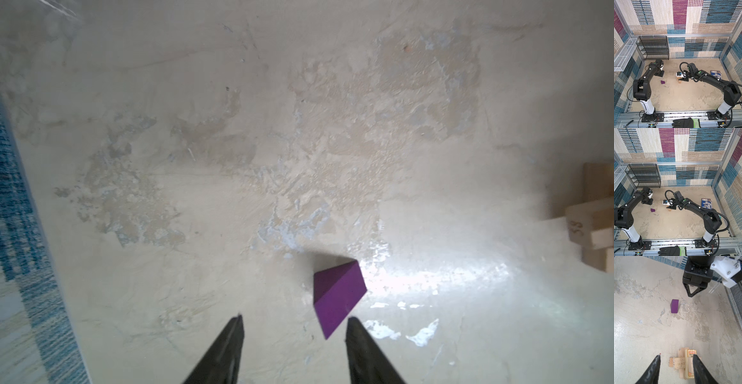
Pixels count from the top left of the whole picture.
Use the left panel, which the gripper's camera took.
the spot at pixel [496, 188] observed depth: 170 millimetres
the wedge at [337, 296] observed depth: 166 millimetres
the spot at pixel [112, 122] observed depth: 203 millimetres
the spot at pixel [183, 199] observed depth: 203 millimetres
